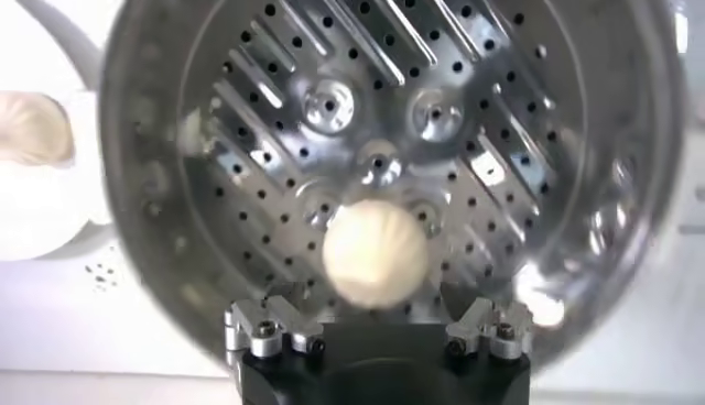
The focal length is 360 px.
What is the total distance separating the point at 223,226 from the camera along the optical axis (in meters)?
0.279

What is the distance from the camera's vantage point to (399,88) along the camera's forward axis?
9.48 inches

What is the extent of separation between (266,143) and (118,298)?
0.380 meters

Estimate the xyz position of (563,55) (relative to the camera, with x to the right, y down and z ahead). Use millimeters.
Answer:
(131, -94, 227)

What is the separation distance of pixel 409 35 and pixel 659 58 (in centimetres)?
13.1

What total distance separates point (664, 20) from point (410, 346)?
178 mm

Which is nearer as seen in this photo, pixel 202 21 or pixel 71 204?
pixel 202 21

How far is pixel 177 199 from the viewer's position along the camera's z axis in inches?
9.96

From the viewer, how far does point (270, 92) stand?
245mm

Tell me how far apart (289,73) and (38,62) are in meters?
0.316

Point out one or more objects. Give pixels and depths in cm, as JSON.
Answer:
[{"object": "bun", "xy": [375, 253], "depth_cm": 23.1}, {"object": "basket", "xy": [551, 132], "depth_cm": 24.6}]

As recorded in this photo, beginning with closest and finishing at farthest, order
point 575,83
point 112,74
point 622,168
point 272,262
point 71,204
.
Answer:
1. point 112,74
2. point 622,168
3. point 575,83
4. point 272,262
5. point 71,204

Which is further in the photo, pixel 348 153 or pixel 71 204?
pixel 71 204

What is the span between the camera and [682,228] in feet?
1.378

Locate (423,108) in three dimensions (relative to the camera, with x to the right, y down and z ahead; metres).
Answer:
(0.045, -0.065, 0.244)

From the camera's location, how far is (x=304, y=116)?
24.9 cm

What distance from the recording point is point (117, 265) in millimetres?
463

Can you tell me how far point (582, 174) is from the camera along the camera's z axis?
24.8 cm
